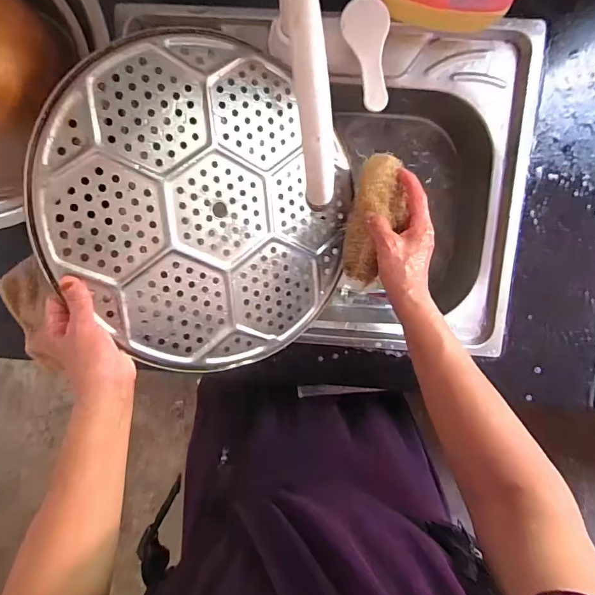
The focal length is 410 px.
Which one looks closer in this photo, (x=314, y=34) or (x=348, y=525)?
(x=314, y=34)

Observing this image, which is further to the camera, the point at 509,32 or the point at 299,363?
the point at 299,363

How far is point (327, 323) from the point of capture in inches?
22.50

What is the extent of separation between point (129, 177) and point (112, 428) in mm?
250

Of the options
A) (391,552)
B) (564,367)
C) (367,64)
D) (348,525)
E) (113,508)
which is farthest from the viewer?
(564,367)

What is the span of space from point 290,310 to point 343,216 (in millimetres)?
144

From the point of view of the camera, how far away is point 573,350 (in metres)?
0.566

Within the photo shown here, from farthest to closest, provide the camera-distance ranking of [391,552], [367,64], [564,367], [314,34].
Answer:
[564,367]
[367,64]
[391,552]
[314,34]

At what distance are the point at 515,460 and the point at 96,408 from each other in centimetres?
37.1

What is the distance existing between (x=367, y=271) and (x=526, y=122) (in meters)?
0.273

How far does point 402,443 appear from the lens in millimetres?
607

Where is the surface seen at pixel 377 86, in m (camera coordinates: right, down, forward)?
(0.082, -0.221, 0.427)

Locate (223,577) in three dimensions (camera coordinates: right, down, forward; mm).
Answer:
(-53, 195, 289)

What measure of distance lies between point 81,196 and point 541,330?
0.583m

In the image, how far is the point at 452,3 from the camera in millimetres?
439

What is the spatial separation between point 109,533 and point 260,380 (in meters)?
0.321

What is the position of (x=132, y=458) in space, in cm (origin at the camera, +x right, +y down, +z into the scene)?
(-53.3, 51.7, 130.8)

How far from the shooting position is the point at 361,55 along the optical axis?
1.379 ft

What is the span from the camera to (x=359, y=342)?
56.1 centimetres

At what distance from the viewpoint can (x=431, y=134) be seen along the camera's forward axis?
1.984 feet

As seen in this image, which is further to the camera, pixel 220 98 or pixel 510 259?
pixel 510 259

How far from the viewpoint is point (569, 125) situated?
20.43 inches

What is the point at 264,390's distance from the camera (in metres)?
0.650
